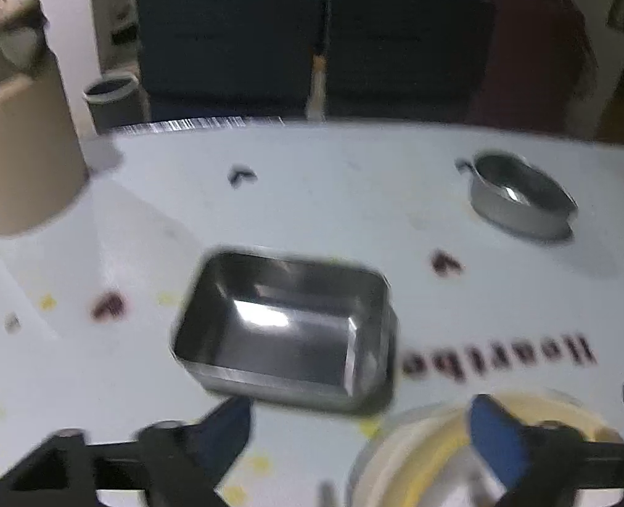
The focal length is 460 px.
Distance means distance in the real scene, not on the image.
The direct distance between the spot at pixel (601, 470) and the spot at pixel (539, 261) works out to thirty-seven centimetres.
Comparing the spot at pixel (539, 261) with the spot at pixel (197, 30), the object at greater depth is the spot at pixel (197, 30).
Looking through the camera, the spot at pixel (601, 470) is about seven centimetres away.
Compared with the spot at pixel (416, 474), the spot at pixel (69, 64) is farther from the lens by one hundred fifty-two centimetres.
